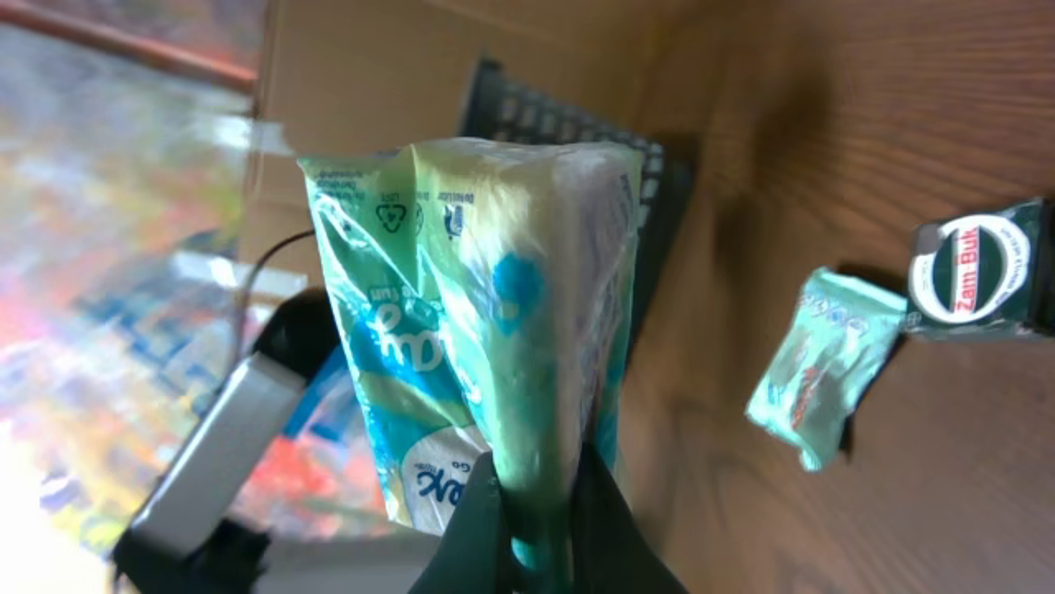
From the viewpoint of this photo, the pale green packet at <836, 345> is 32.8 centimeters away.
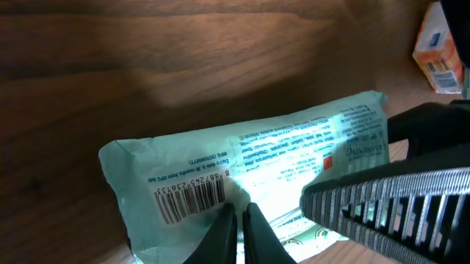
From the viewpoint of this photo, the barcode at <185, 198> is 8.2 centimeters away.
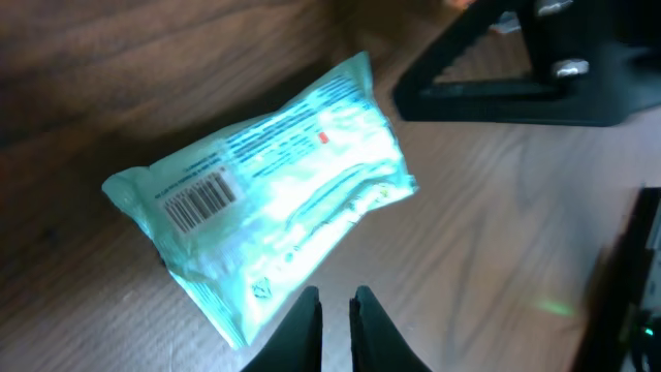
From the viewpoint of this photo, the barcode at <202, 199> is 12.6 centimeters away.
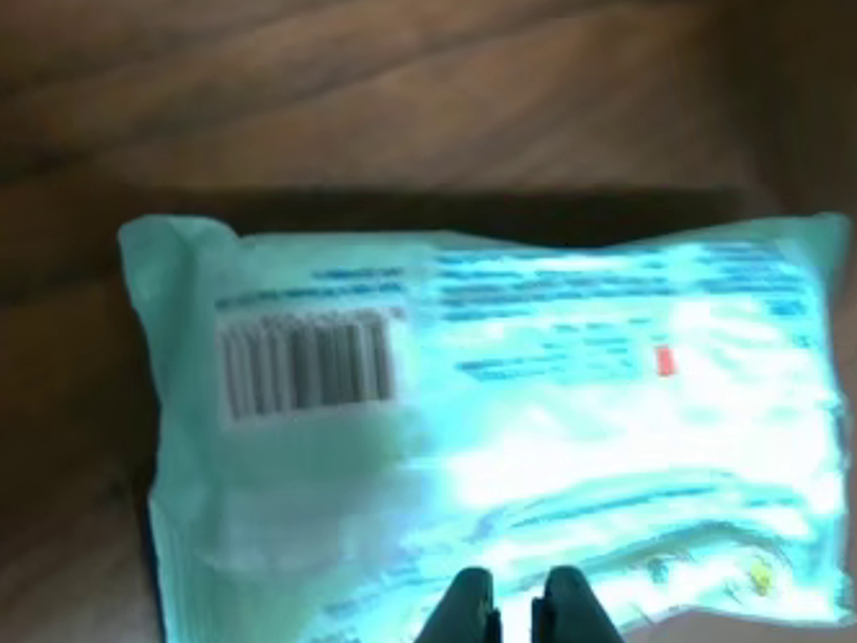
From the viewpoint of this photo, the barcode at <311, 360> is 11.5 centimeters away.
